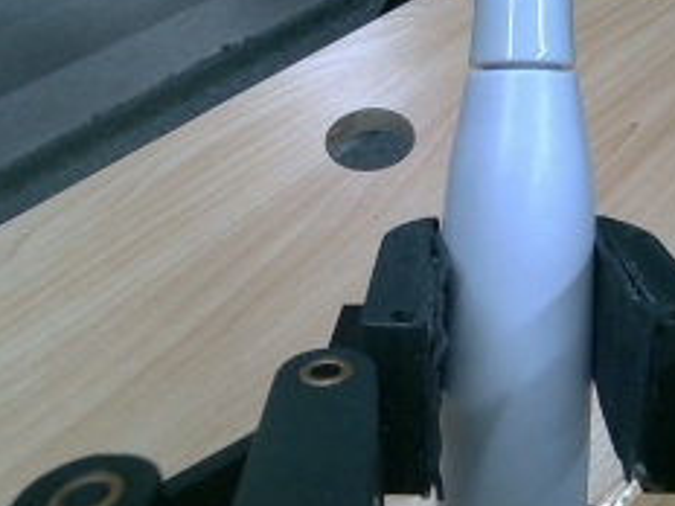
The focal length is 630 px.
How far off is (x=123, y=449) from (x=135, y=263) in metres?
0.09

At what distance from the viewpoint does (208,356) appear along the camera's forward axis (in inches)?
11.06

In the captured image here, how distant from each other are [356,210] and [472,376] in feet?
0.76

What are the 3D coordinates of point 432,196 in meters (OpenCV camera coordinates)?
(0.049, -0.029, 0.318)

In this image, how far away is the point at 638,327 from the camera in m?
0.07

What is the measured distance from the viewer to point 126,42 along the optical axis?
1.43 meters

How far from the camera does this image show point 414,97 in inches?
14.33

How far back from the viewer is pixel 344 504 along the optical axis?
5.4 cm

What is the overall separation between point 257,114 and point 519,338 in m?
0.31

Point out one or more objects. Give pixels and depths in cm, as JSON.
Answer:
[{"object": "thick white handle", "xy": [519, 309], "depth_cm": 8.7}]

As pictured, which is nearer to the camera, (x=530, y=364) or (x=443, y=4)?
(x=530, y=364)

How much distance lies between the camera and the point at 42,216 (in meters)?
0.34

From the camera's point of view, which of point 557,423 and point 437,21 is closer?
point 557,423

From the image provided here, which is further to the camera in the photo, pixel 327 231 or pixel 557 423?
pixel 327 231

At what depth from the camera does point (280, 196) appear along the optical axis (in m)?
0.33

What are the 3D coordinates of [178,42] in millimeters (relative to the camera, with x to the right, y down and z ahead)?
(-331, -453, 1407)

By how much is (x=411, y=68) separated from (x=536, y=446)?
12.78 inches

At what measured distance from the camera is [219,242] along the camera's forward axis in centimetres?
31.8
